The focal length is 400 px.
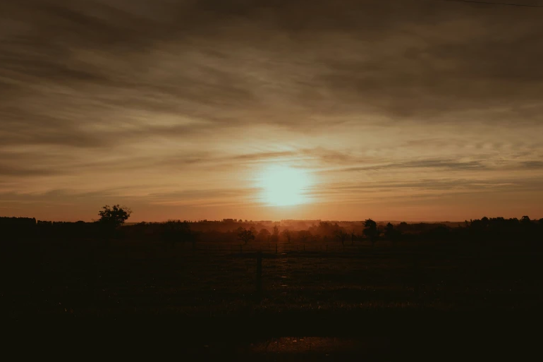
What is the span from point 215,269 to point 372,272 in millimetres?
14525

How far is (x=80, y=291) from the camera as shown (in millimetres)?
23157

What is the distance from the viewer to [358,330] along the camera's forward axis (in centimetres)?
958

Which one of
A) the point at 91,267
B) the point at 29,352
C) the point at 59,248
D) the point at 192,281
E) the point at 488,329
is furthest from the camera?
the point at 59,248

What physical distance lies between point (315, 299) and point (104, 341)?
10.9 meters

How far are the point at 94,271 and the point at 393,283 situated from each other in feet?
84.9

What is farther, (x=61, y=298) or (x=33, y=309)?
(x=61, y=298)

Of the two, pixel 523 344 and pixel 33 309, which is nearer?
pixel 523 344

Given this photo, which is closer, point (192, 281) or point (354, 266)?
point (192, 281)

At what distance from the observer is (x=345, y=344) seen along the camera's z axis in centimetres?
850

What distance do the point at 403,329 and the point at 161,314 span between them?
6110 mm

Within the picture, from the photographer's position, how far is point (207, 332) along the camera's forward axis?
9.39 m

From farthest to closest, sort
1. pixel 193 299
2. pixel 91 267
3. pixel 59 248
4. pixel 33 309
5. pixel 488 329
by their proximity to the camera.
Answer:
pixel 59 248 > pixel 91 267 > pixel 193 299 > pixel 33 309 > pixel 488 329

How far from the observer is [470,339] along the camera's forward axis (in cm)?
905

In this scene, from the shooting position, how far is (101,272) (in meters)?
35.6

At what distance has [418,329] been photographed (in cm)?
974

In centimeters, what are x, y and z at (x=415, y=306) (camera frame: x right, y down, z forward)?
(409, 358, 1130)

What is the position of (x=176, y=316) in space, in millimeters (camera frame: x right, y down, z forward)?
(-2422, 3463, 10128)

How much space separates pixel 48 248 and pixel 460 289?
70.0 meters

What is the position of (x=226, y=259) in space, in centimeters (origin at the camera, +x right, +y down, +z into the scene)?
(-585, 1026, 5187)

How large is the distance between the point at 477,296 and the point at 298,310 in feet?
39.6

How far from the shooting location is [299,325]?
9.90 m

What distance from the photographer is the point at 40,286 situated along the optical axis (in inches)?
1025
